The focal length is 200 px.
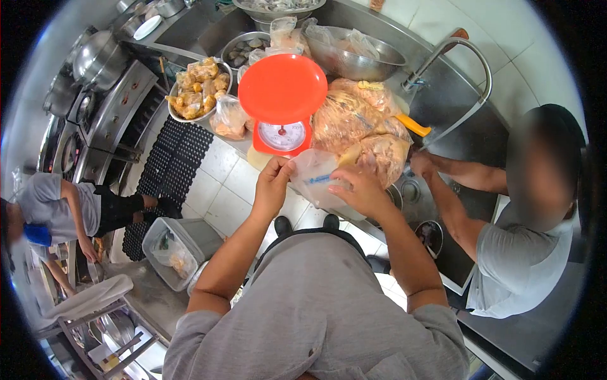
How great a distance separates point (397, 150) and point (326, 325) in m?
0.386

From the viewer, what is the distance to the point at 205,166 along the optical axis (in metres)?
1.372

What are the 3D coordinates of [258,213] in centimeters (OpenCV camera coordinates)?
(-6.9, 3.7, 34.2)

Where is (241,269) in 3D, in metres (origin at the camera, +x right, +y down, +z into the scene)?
(-0.106, 0.146, 0.339)

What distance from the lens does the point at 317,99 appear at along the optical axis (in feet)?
1.057

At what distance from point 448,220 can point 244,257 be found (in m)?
0.547

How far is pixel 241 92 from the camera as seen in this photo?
323mm

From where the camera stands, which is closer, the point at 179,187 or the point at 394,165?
the point at 394,165

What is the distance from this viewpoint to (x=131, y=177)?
4.370 ft

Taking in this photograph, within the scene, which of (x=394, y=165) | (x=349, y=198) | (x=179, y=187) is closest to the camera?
(x=349, y=198)

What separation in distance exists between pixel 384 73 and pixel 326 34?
190 millimetres

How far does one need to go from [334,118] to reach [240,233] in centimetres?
30.2

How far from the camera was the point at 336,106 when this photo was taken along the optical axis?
39.1 cm

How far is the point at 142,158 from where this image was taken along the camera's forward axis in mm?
1341

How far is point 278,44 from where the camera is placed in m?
0.373

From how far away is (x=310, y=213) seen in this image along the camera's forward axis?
4.452 ft

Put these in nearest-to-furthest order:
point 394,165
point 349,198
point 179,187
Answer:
point 349,198, point 394,165, point 179,187

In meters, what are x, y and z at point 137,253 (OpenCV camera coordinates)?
(-1.567, 0.593, 1.352)

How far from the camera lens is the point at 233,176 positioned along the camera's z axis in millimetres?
1351

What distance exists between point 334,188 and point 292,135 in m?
0.160

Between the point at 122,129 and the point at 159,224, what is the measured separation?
0.832 meters

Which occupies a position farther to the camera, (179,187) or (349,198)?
(179,187)
